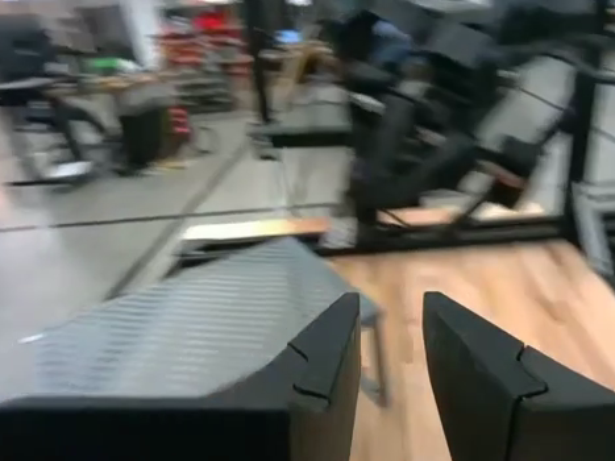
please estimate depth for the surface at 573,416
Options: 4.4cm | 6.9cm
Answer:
4.4cm
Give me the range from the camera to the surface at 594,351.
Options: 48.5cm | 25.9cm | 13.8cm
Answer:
48.5cm
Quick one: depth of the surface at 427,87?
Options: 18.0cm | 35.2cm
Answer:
35.2cm
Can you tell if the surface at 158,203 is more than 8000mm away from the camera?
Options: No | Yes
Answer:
No
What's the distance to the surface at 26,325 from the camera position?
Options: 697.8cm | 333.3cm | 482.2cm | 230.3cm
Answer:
230.3cm
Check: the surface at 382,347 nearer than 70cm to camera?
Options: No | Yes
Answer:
Yes
